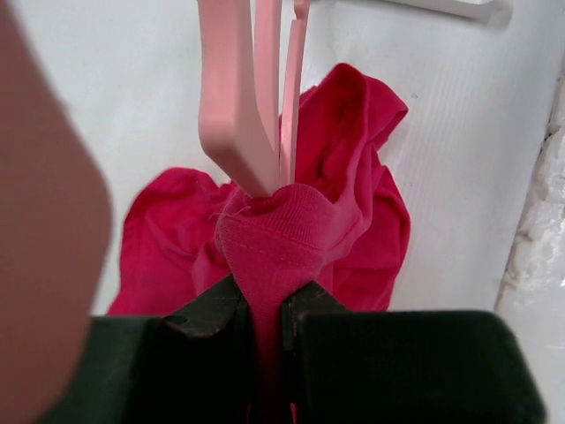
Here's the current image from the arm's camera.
Relative to the gripper, how far over to the left or right is the fabric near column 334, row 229, in meters? Answer in a sentence.
Measured left/right from the fingertips, the fabric sits 0.025m to the right.
